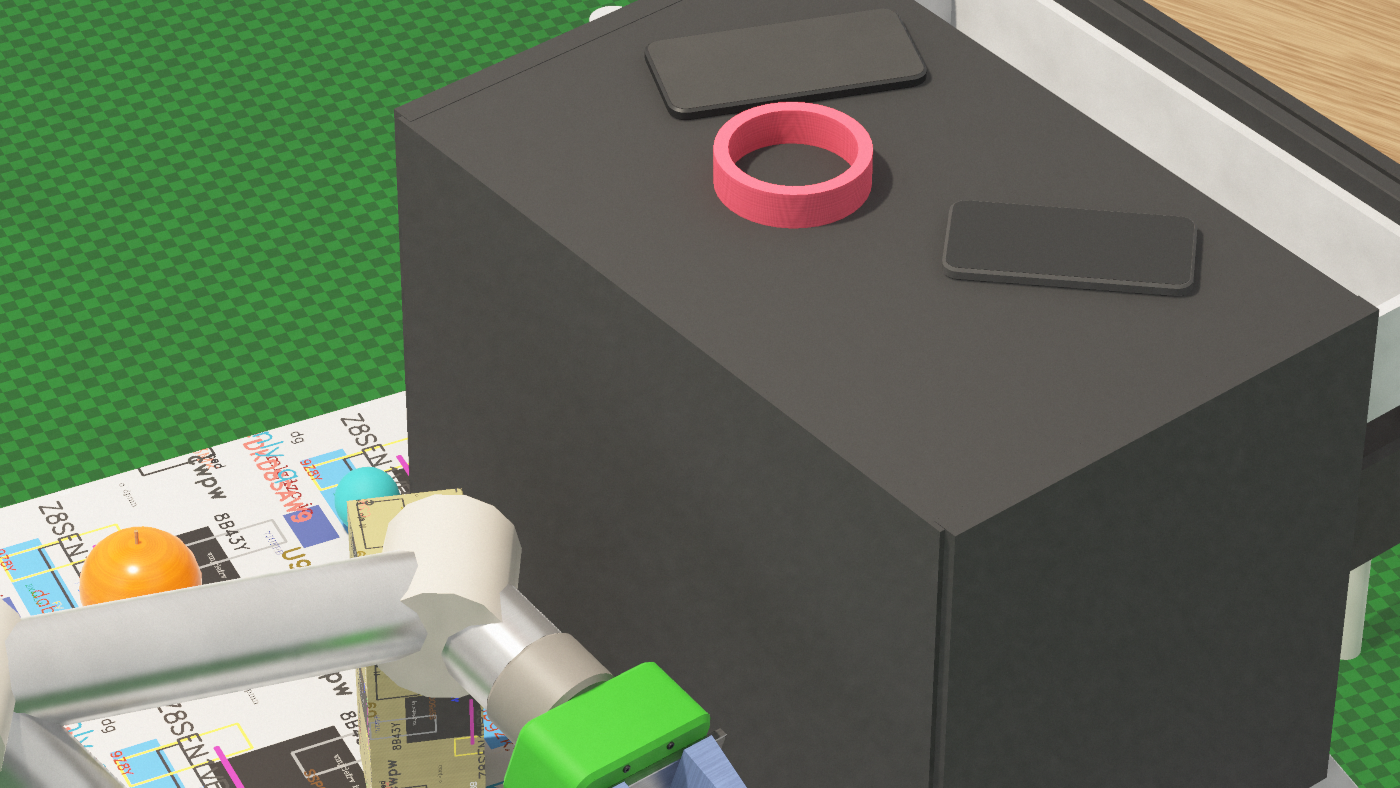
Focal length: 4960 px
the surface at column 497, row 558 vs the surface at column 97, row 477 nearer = the surface at column 497, row 558
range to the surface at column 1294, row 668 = 294 centimeters
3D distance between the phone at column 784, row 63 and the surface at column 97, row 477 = 150 centimeters
